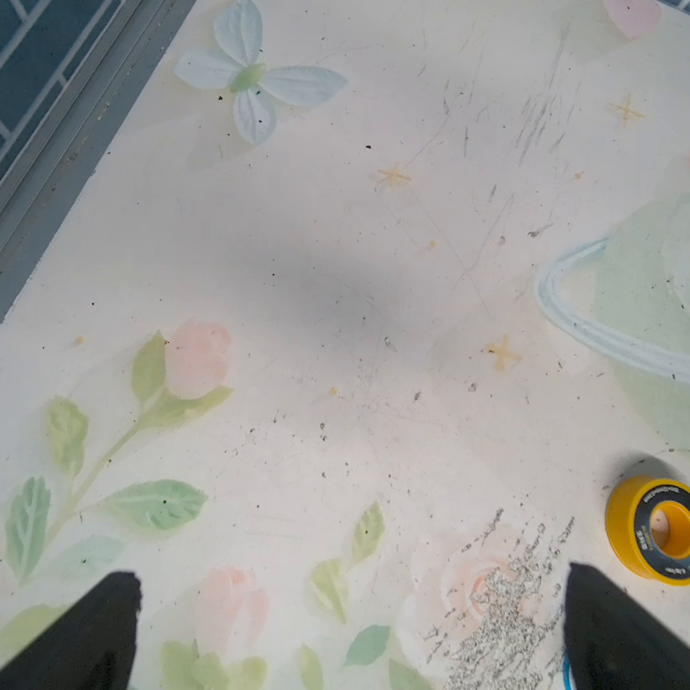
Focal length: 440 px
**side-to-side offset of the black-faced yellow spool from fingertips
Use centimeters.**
right 18.7

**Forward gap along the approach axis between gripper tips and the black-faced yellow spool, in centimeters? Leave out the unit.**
12.1

